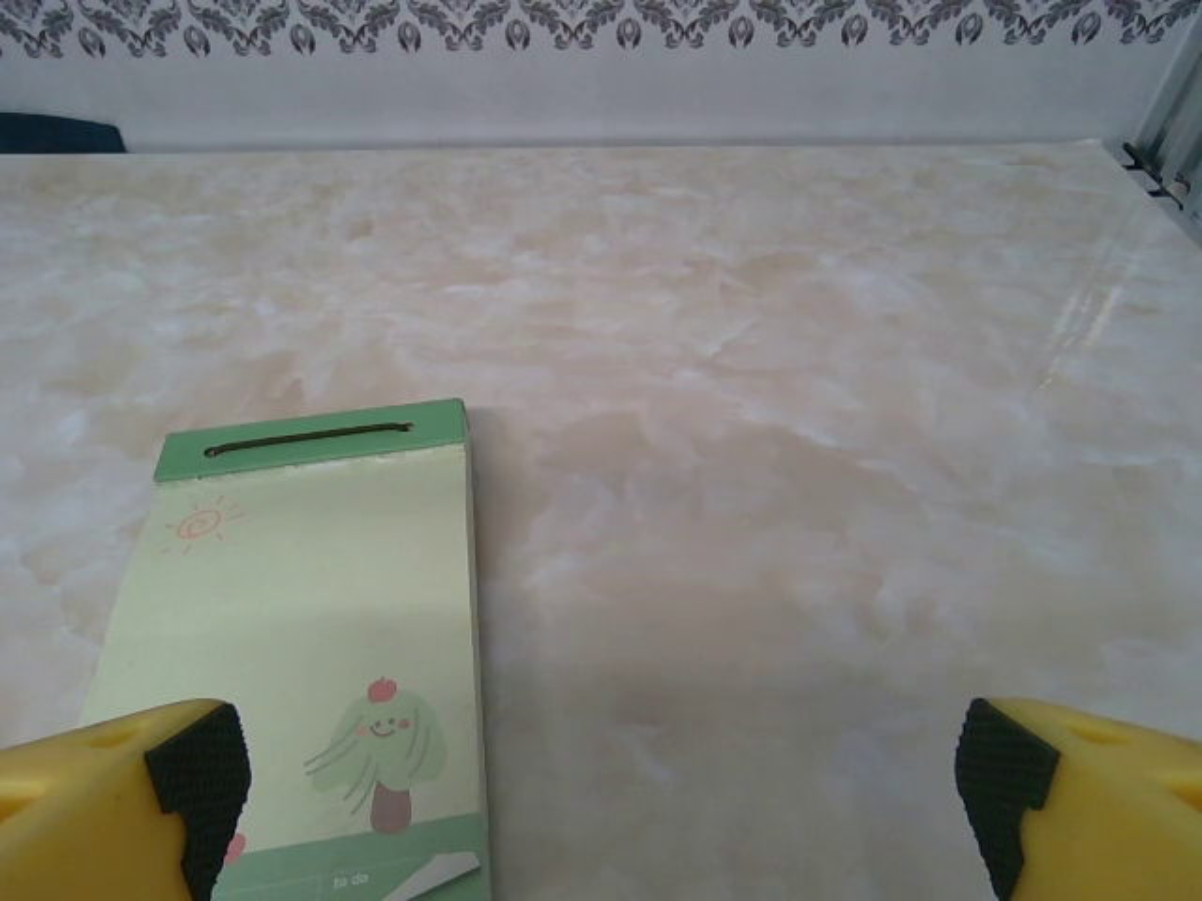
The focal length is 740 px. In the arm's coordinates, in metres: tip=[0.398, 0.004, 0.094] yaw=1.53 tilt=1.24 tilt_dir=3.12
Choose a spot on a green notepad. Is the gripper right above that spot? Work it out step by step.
Green notepad: pixel (322, 622)
Where the gripper would land: below the picture
Error right in the picture ≈ -0.072 m
Error up in the picture ≈ 0.059 m
Picture right, in the arm's axes = (cos(yaw), sin(yaw)) = (cos(1.53), sin(1.53)) = (0.041, 0.999)
Picture up, in the arm's axes = (-sin(yaw), cos(yaw)) = (-0.999, 0.041)
Move = error right * picture right + error up * picture up = -0.072 * (0.041, 0.999) + 0.059 * (-0.999, 0.041) = (-0.062, -0.070) m
Target = tip + move = (0.398, 0.004) + (-0.062, -0.070) = (0.336, -0.066) m
Length of the move = sqrt((-0.062)^2 + (-0.070)^2) = 0.094 m
Lined up (within 0.02 m)? 0.094 >= 0.02, so no
